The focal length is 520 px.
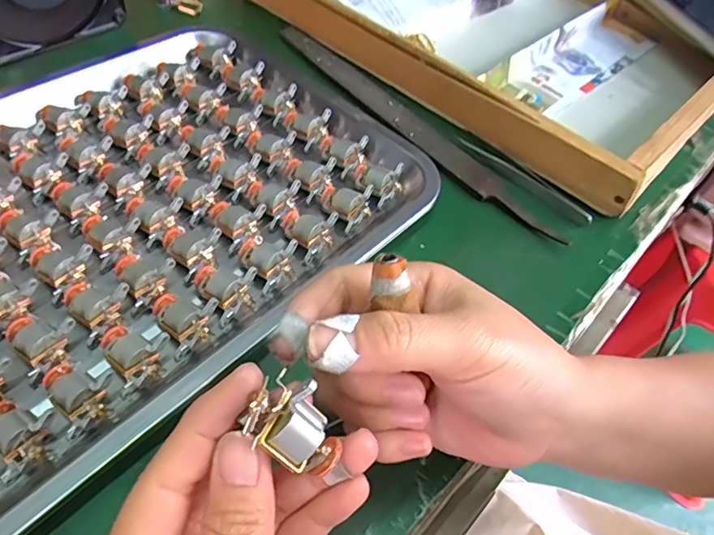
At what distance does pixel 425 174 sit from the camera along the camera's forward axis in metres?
0.35

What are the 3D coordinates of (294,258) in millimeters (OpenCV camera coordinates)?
(-38, -6, 317)

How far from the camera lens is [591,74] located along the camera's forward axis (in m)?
0.48

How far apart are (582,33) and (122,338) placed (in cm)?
50.6

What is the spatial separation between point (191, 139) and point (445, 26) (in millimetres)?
276

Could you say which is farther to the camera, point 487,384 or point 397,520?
point 397,520

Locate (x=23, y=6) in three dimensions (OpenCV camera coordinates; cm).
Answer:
(-25.4, -19.9, 39.5)

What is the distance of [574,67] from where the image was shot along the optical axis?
1.626 feet

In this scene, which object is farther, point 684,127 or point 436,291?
point 684,127

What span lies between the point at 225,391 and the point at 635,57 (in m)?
0.52

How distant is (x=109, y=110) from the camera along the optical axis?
358mm

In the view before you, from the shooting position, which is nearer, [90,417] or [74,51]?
[90,417]

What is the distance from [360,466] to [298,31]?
0.42 meters

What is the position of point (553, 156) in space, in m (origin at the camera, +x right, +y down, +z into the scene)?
(0.140, -0.079, 0.368)

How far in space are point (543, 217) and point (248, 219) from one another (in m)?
0.19

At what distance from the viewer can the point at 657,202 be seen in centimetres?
38.4

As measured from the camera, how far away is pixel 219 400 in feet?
0.52

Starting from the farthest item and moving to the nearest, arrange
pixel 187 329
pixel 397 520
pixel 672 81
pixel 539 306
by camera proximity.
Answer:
pixel 672 81, pixel 539 306, pixel 187 329, pixel 397 520

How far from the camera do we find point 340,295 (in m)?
0.20

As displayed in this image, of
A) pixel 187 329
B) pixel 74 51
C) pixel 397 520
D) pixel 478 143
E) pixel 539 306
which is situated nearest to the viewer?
pixel 397 520

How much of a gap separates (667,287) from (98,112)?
850 mm

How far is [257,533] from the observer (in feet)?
0.48

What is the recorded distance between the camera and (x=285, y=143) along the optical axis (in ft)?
1.16
